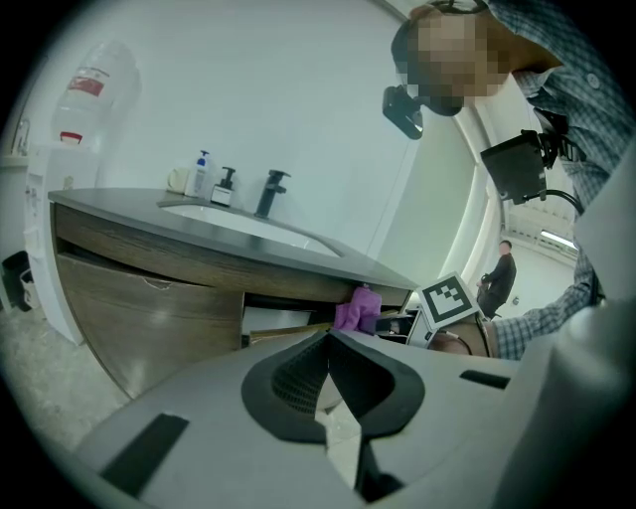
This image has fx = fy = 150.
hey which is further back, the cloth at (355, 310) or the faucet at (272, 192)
the faucet
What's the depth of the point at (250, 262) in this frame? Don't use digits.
nineteen centimetres
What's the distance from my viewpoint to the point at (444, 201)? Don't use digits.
one hundred twenty centimetres
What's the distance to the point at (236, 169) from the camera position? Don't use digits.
fifty centimetres
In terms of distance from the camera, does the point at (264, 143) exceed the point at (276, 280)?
yes
